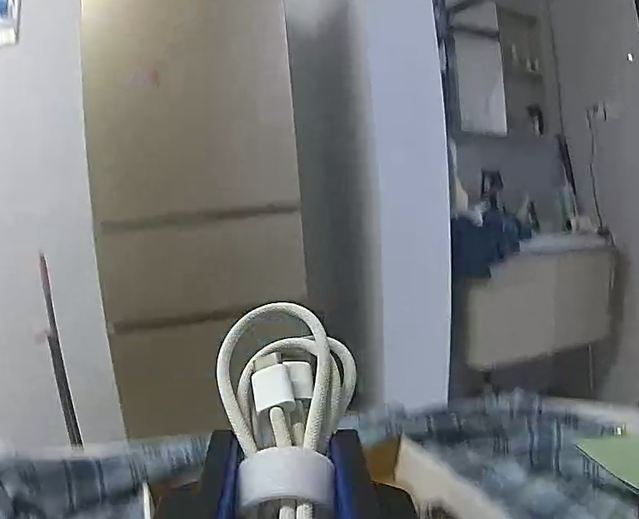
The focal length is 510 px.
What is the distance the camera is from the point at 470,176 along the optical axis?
2.012 metres

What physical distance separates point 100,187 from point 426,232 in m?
0.927

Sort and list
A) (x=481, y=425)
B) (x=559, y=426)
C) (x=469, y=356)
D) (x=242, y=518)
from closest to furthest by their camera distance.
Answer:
(x=242, y=518)
(x=559, y=426)
(x=481, y=425)
(x=469, y=356)

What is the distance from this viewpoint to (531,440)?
1.543 ft

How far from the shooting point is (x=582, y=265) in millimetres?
1741

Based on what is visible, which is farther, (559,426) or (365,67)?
(365,67)

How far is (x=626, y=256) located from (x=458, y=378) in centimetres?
92.2

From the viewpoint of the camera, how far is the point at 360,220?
160.1 centimetres

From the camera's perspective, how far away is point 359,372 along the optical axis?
169.2cm

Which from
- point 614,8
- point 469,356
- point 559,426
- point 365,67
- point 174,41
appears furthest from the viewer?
point 614,8

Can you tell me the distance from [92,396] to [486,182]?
5.527 feet

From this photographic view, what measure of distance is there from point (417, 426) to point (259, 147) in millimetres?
908

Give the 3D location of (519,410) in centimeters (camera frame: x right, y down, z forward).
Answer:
(21.5, 15.5, 49.8)

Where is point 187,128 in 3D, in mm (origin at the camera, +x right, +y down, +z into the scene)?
(-315, -324, 1196)

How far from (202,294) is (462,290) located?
86.9cm

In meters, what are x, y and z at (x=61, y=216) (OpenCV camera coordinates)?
(-0.858, -0.161, 1.558)

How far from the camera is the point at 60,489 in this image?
39.3 cm

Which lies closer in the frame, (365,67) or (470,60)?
(365,67)

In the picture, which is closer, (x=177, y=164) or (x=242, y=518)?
(x=242, y=518)

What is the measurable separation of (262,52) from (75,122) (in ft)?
2.424

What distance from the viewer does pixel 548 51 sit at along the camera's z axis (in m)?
2.133

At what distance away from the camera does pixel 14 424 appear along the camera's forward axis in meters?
1.539

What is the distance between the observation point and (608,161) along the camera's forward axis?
1.978m
